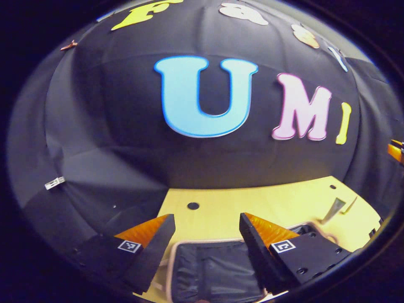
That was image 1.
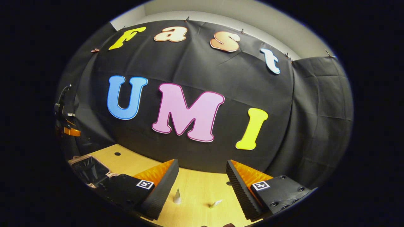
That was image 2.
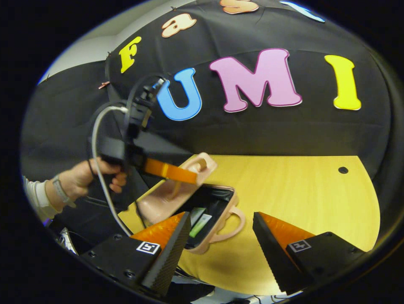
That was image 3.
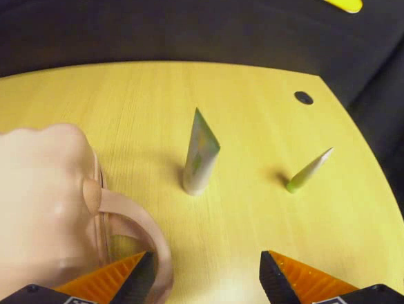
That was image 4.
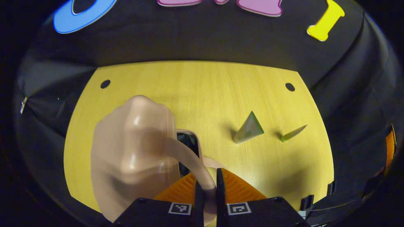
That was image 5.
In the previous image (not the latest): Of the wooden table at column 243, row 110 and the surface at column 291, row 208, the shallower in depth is the surface at column 291, row 208.
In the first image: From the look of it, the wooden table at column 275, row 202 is 20 inches from the camera.
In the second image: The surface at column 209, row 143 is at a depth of 22 inches.
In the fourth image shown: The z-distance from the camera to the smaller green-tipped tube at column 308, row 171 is 12 inches.
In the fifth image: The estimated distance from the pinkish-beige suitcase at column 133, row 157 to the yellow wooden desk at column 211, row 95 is 14 inches.
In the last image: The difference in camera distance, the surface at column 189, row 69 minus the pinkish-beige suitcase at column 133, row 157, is 13 inches.
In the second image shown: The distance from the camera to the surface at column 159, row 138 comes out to 22 inches.
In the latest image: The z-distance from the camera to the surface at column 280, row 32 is 12 inches.
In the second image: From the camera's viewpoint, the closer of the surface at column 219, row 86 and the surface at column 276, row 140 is the surface at column 219, row 86.
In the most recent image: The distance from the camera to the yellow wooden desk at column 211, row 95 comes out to 17 inches.
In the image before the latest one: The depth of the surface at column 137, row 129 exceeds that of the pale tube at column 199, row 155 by 5 inches.
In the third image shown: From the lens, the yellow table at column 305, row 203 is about 14 inches away.
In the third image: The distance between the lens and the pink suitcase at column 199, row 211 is 21 inches.
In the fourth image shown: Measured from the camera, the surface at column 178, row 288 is 9 inches away.
